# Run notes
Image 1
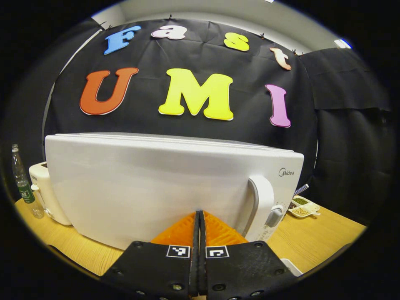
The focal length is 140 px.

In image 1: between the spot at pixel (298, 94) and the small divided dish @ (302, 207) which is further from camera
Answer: spot at pixel (298, 94)
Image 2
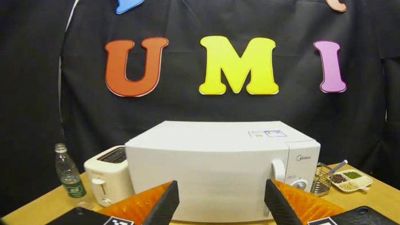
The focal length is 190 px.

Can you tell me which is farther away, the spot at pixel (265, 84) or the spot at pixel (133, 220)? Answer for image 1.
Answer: spot at pixel (265, 84)
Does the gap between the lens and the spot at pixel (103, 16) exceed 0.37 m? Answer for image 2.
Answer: Yes.
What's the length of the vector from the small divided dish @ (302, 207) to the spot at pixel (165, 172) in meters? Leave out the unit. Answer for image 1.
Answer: 0.487
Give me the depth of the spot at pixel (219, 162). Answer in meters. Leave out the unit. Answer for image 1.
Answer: 0.123
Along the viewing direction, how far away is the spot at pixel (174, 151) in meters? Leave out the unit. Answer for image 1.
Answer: 0.116
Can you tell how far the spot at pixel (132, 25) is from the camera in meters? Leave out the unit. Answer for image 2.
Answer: 0.731
